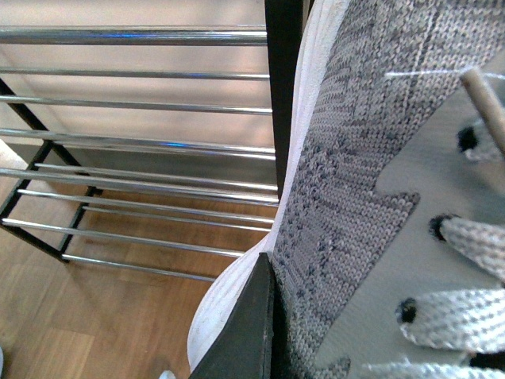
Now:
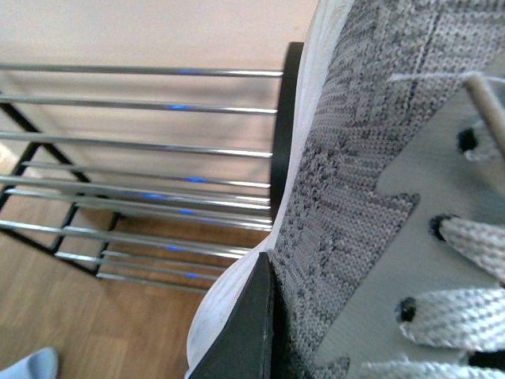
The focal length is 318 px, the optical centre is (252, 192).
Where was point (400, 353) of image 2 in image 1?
on the gripper
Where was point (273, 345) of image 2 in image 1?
on the gripper
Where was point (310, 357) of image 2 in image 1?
on the gripper
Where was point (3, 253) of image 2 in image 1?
out of view
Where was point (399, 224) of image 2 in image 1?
on the gripper
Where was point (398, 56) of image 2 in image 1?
moved
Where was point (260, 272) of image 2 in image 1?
on the gripper
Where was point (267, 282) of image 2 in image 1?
on the gripper
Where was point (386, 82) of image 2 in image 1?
moved
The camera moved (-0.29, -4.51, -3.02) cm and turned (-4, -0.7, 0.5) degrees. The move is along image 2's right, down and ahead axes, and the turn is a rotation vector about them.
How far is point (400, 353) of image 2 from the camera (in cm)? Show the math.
Same point in image 1: it moves with the camera, so can't triangulate
Estimated depth ≈ 5.6 cm
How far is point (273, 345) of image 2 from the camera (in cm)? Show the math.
Same point in image 1: it moves with the camera, so can't triangulate
Estimated depth ≈ 7.5 cm
